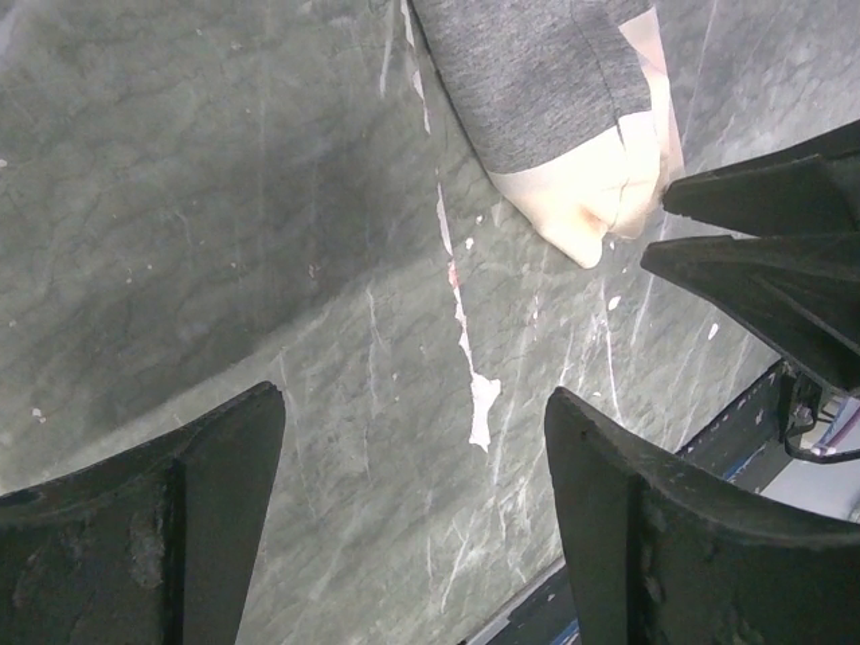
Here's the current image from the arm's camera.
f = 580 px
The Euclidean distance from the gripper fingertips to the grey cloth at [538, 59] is 109 mm.
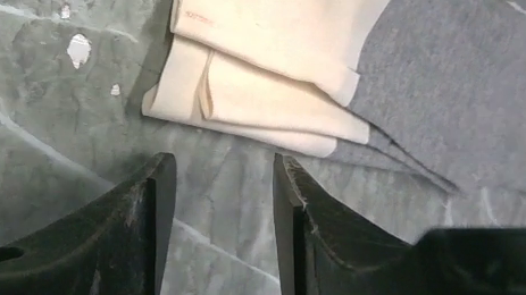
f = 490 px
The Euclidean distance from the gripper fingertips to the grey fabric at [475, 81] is 141 mm.
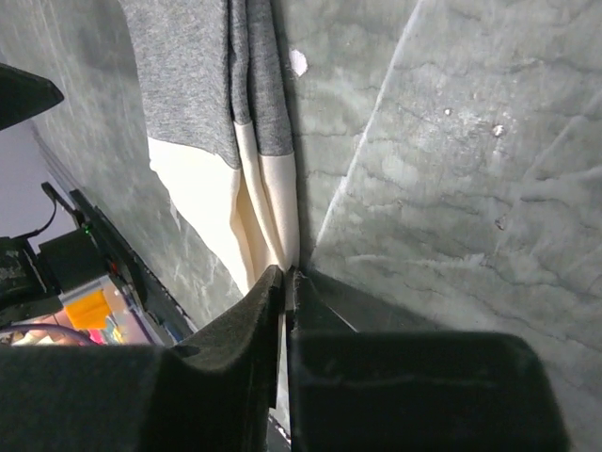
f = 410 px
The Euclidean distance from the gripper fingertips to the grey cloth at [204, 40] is 82 mm.
